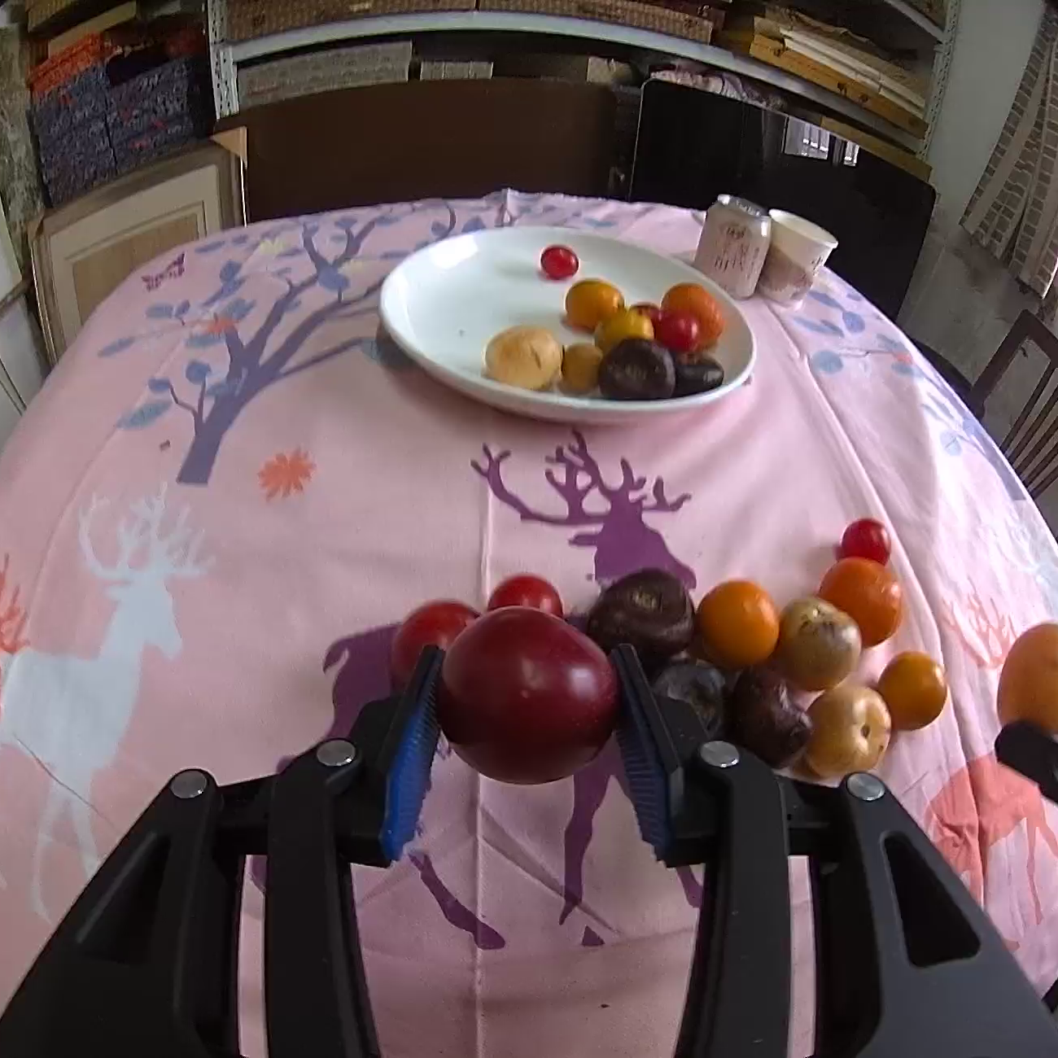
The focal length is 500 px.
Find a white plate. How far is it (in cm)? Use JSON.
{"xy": [462, 288], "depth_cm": 34.6}
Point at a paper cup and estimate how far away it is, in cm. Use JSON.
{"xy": [802, 247], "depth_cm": 35.2}
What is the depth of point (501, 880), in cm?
14.6
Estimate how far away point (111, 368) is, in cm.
28.7
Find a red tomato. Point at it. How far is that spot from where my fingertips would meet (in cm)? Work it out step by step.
Where the fingertips would meet: at (525, 667), depth: about 13.1 cm
Red tomato: at (526, 589), depth: about 18.3 cm
Forward = object depth - fingertip depth = 18.3 - 13.1 = 5.2 cm
Right of the fingertips: about 0.0 cm
Down from the fingertips: about -1.5 cm
Distance = sqrt(forward^2 + right^2 + down^2) = sqrt(5.2^2 + 0.0^2 + (-1.5)^2) = 5.4 cm
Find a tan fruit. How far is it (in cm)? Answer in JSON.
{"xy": [851, 718], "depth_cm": 15.5}
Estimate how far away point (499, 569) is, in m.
0.218
